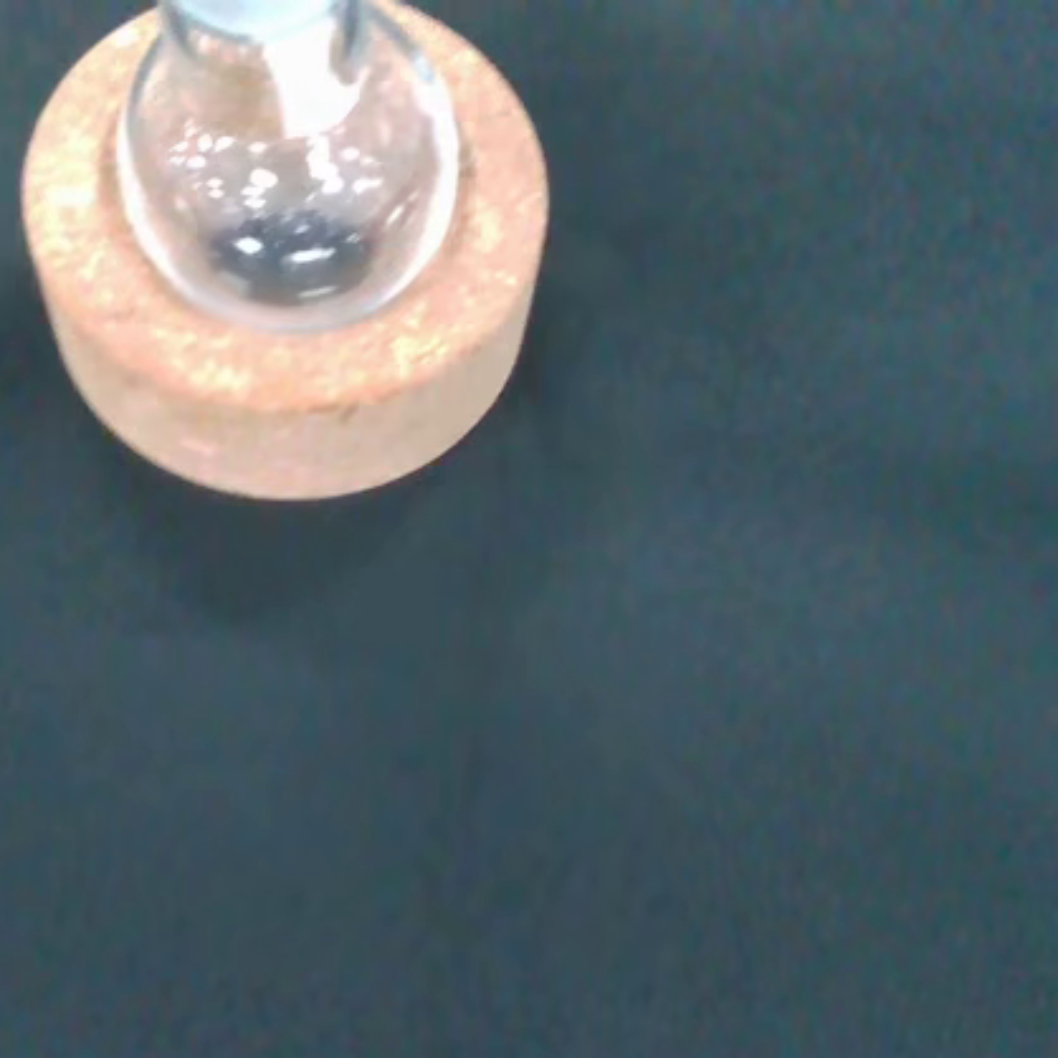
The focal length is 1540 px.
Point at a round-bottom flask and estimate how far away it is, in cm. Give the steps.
Pixel: (289, 145)
Edge pixels: (117, 165), (459, 165)
Apparent size = 459 - 117 = 342 px
True size ~ 4.8 cm
Distance from the camera = focal length * true size / apparent size = 1540 * 4.8 / 342 = 21.6 cm
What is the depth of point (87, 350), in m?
0.214
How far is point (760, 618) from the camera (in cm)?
23.2
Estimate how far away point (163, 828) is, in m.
0.215
